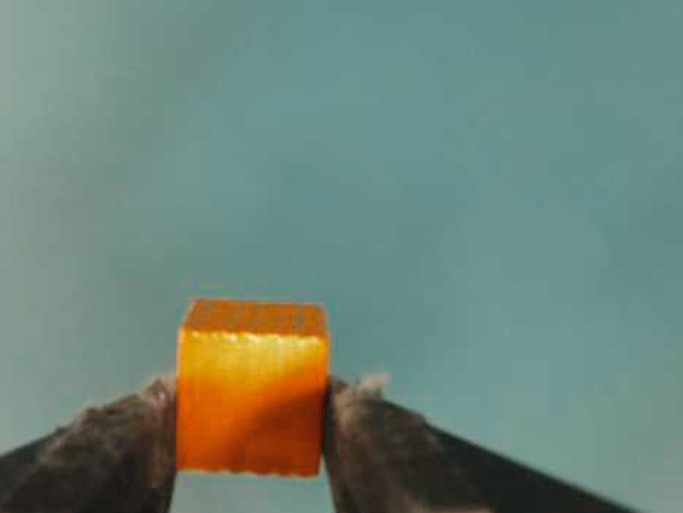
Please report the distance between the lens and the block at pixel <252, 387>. 14.4 centimetres.
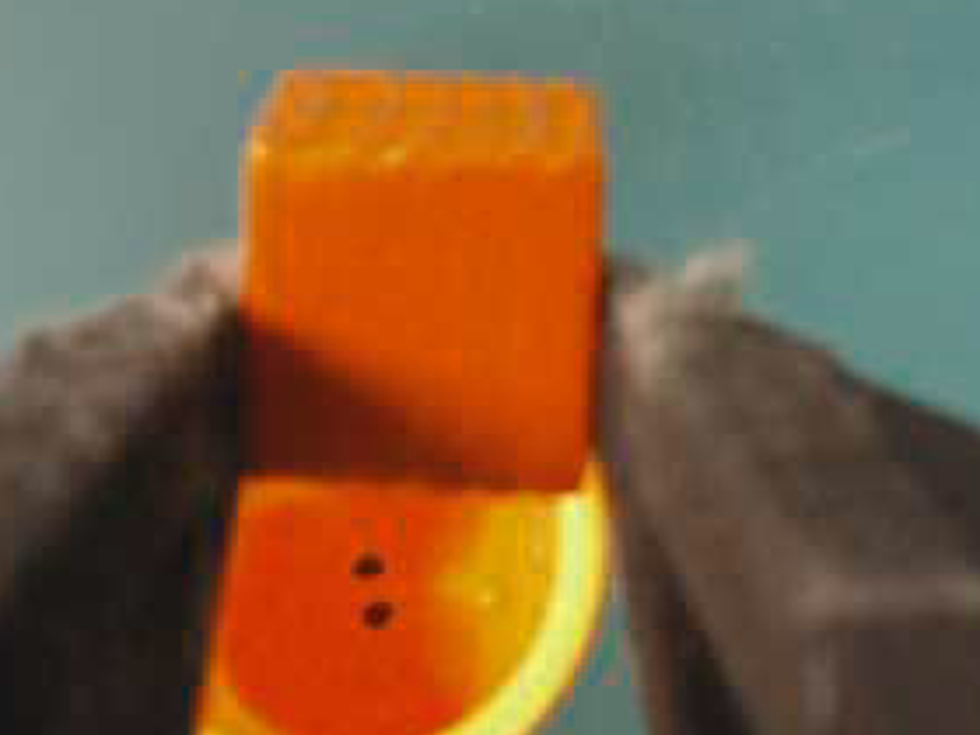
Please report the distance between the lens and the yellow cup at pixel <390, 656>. 25.5 centimetres.
